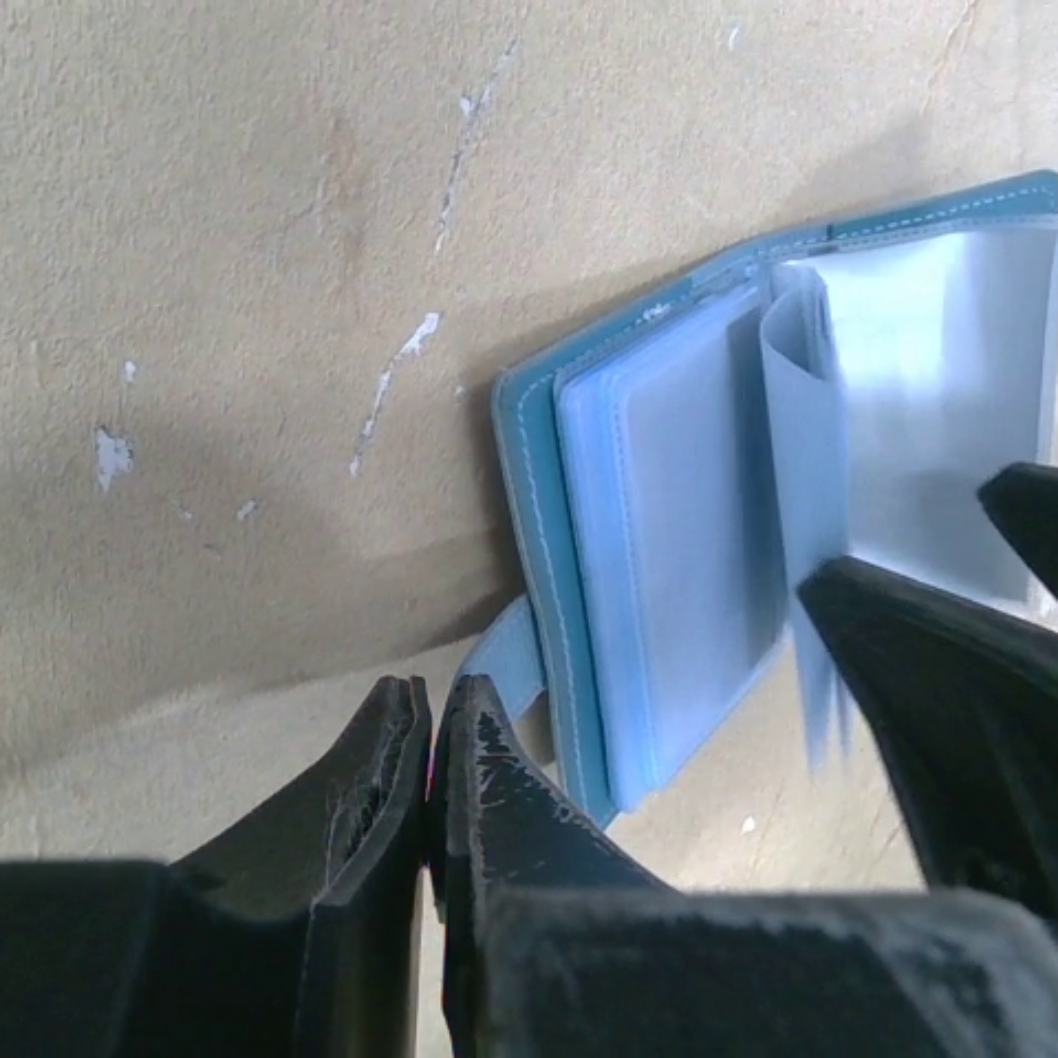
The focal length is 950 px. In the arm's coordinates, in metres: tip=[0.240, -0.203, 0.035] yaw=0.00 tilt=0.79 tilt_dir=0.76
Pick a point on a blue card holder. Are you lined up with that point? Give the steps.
Blue card holder: at (688, 419)
Spot straight below the gripper: (355, 637)
Offset right in the picture ~ 0.065 m
Offset up in the picture ~ 0.035 m
Picture right, in the arm's axes = (cos(yaw), sin(yaw)) = (cos(0.00), sin(0.00)) = (1.000, 0.000)
Picture up, in the arm's axes = (-sin(yaw), cos(yaw)) = (0.000, 1.000)
Move = offset right * picture right + offset up * picture up = 0.065 * (1.000, 0.000) + 0.035 * (0.000, 1.000) = (0.065, 0.035) m
Goal = tip + move = (0.240, -0.203) + (0.065, 0.035) = (0.305, -0.168) m
Distance to move = sqrt(0.065**2 + 0.035**2) = 0.074 m
Lined up (within 0.02 m)? 0.074 >= 0.02, so no
